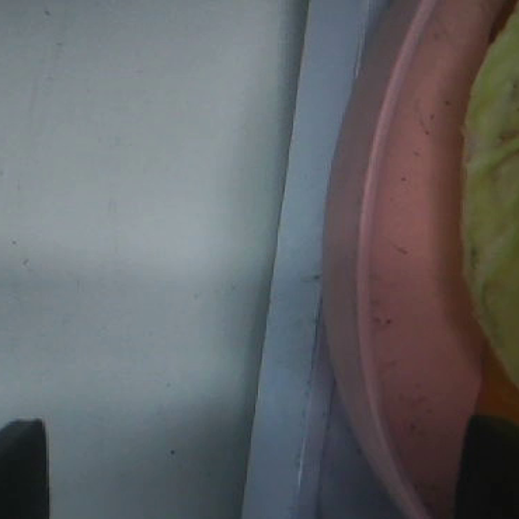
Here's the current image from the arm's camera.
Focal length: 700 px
Input: How far does the TCP still need to travel forward to reach the level of the pink plate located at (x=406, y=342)?
Output: 2.8 inches
Input: which way to nudge the arm for the pink plate, left or right
Output: right
